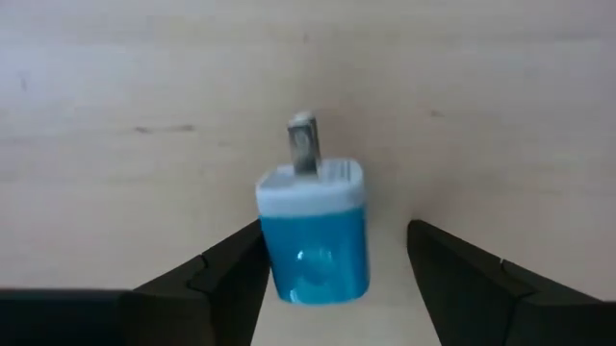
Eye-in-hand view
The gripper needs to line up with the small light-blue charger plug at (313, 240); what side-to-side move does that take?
0.9 centimeters left
